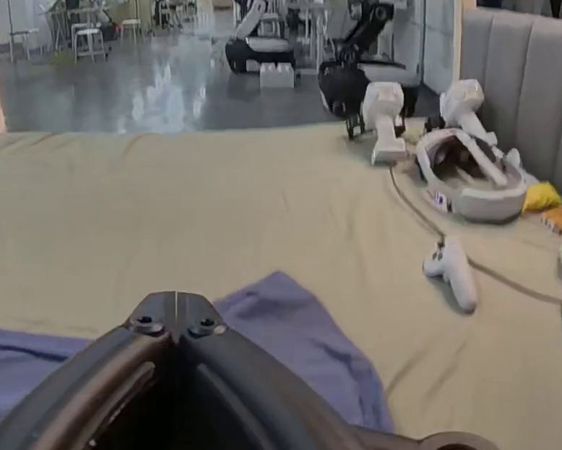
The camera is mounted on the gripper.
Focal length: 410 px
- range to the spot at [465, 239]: 69 cm
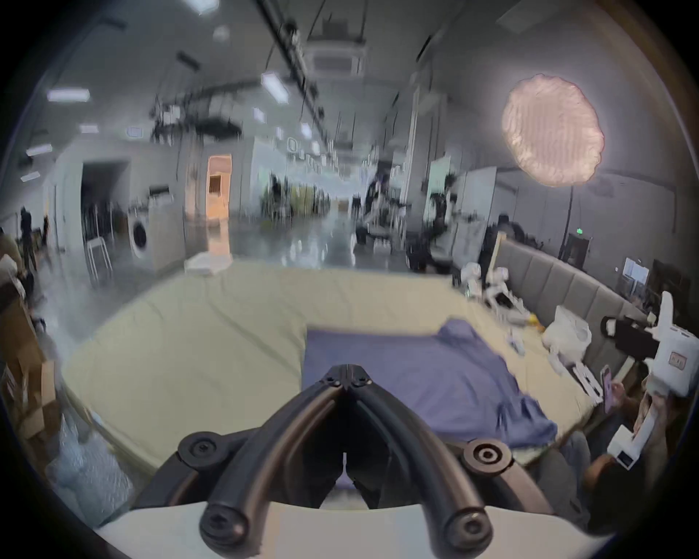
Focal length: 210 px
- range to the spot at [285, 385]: 41 cm
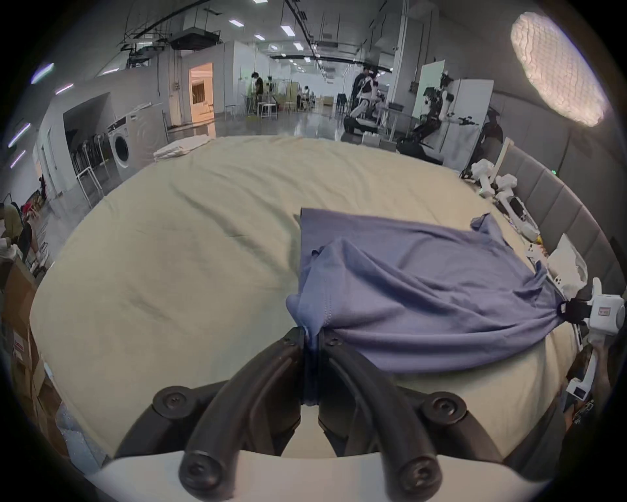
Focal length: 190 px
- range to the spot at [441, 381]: 15 cm
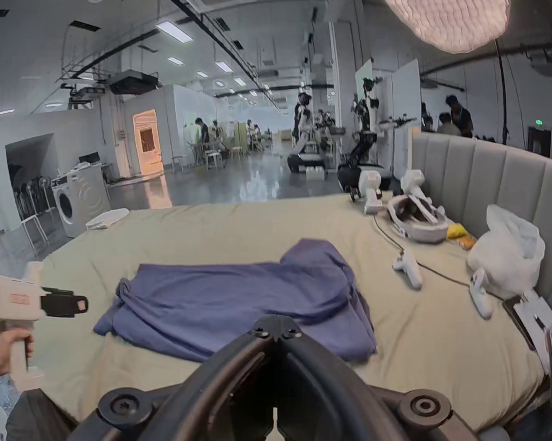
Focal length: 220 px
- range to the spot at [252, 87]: 656 cm
